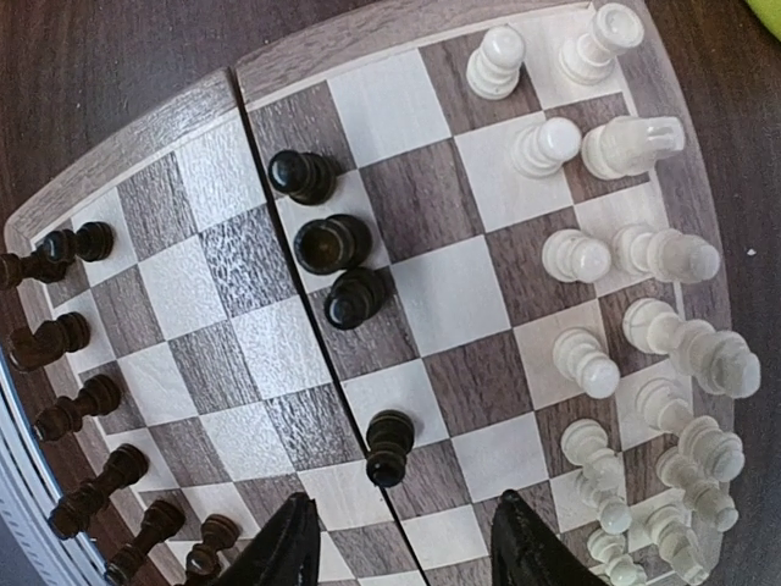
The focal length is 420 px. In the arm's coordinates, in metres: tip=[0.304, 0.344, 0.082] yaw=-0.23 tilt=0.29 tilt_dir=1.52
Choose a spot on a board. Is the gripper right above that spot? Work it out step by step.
Board: pixel (248, 396)
Where the gripper would land: (406, 477)
Offset right in the image ≈ -0.055 m
Offset up in the image ≈ 0.013 m
Image right, in the arm's axes = (cos(yaw), sin(yaw)) = (cos(-0.23), sin(-0.23)) = (0.974, -0.228)
Image up, in the arm's axes = (-sin(yaw), cos(yaw)) = (0.228, 0.974)
Move = offset right × image right + offset up × image up = -0.055 × (0.974, -0.228) + 0.013 × (0.228, 0.974) = (-0.051, 0.025) m
Target = tip + move = (0.304, 0.344) + (-0.051, 0.025) = (0.253, 0.369) m
Length of the move = √((-0.051)² + 0.025²) = 0.057 m
Lined up (within 0.02 m)? 0.057 ≥ 0.02, so no
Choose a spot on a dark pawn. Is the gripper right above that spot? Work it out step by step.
Dark pawn: pixel (392, 430)
Where the gripper would land: (406, 477)
Offset right in the image ≈ -0.004 m
Offset up in the image ≈ 0.008 m
Image right, in the arm's axes = (cos(yaw), sin(yaw)) = (cos(-0.23), sin(-0.23)) = (0.974, -0.228)
Image up, in the arm's axes = (-sin(yaw), cos(yaw)) = (0.228, 0.974)
Move = offset right × image right + offset up × image up = -0.004 × (0.974, -0.228) + 0.008 × (0.228, 0.974) = (-0.002, 0.009) m
Target = tip + move = (0.304, 0.344) + (-0.002, 0.009) = (0.302, 0.353) m
Length of the move = √((-0.002)² + 0.009²) = 0.009 m
Lined up (within 0.02 m)? 0.009 < 0.02, so yes
